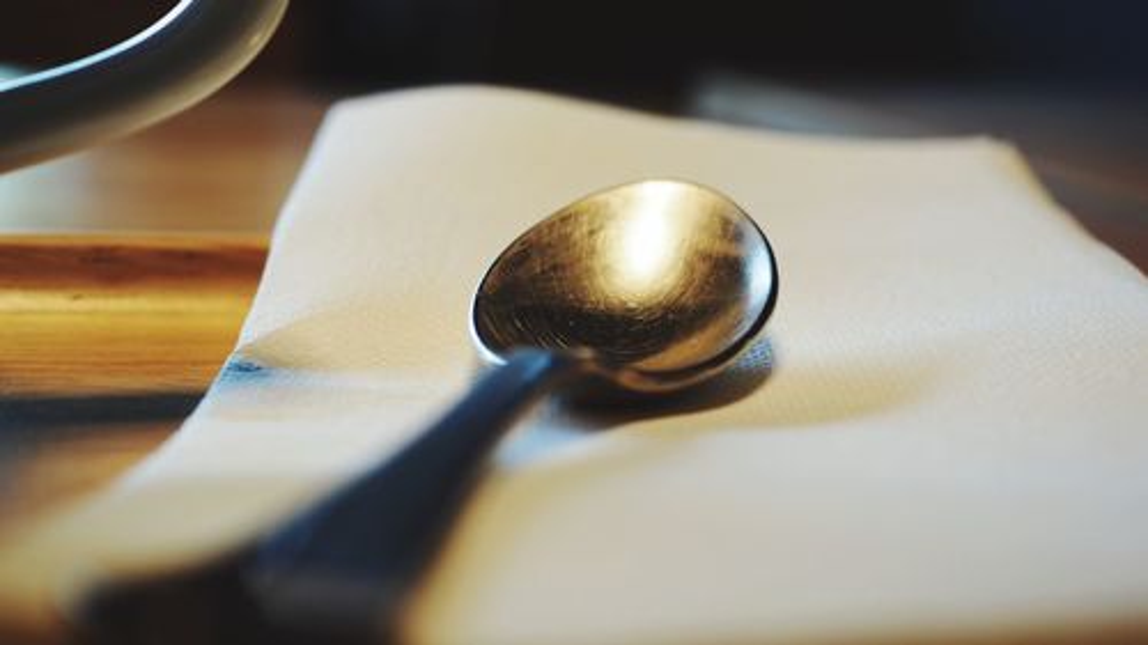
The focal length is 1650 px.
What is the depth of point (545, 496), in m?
0.149
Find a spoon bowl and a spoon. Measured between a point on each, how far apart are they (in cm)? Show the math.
Spoon bowl: pixel (632, 285), depth ≈ 19.1 cm
Spoon: pixel (538, 345), depth ≈ 18.3 cm
Difference in the image plane ≈ 1.3 cm
Depth difference = 19.1 − 18.3 = 0.8 cm
Total distance = √(difference in the image plane² + depth difference²) = √(1.3² + 0.8²) = 1.5 cm
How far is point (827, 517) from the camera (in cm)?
14.7
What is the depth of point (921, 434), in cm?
16.6
